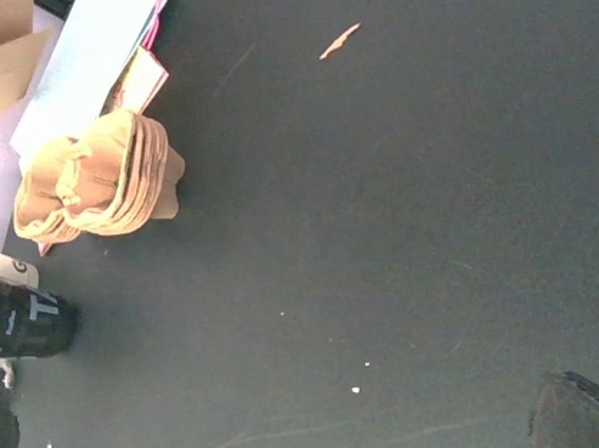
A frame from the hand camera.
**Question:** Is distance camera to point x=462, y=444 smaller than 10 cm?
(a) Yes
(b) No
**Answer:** (b) No

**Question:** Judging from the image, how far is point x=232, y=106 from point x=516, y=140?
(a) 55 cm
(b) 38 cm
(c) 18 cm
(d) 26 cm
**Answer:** (d) 26 cm

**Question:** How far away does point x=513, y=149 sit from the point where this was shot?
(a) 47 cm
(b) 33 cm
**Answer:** (b) 33 cm

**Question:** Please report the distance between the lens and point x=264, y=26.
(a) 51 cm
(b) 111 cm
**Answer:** (a) 51 cm

